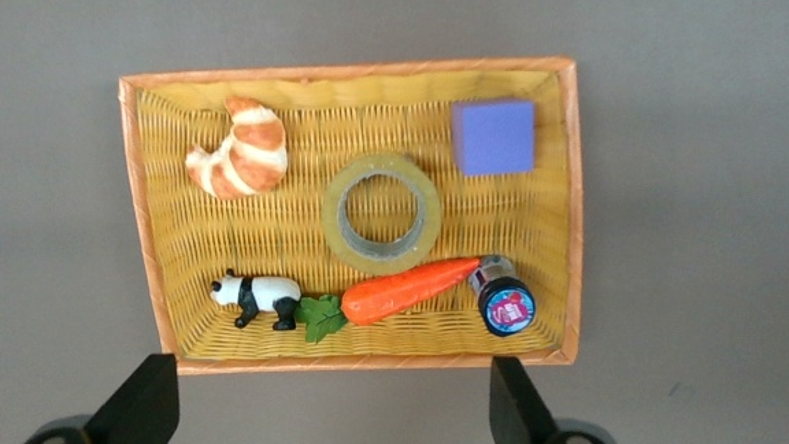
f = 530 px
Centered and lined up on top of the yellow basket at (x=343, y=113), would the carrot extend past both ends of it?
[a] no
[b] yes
a
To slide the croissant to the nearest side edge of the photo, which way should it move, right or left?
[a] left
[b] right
a
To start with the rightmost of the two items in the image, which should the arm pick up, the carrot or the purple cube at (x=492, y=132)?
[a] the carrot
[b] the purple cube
b
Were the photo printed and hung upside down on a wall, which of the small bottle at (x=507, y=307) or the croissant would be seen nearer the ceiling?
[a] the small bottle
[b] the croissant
a
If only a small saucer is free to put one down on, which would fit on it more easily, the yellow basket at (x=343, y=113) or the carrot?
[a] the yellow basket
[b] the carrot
b
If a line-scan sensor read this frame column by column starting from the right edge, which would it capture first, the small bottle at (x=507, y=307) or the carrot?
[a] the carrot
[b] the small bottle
b
